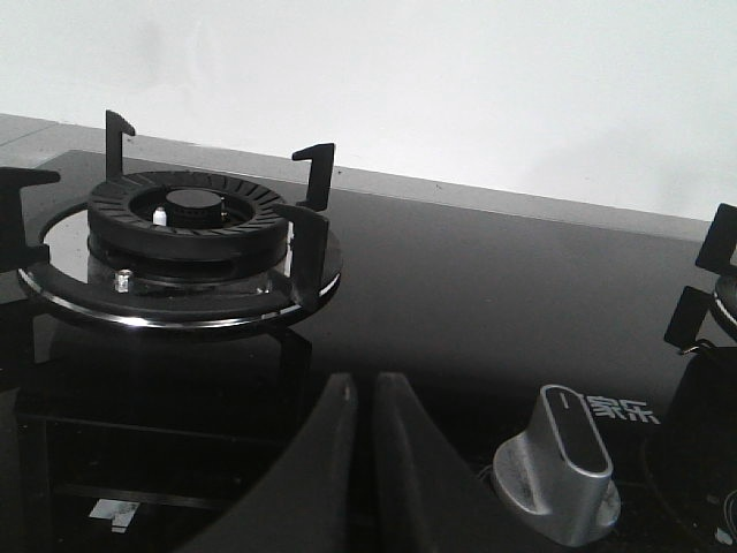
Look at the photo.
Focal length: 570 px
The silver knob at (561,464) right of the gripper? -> Yes
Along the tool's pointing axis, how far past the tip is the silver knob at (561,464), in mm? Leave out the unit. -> 38
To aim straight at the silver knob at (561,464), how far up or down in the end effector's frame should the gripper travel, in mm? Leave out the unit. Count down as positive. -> +46
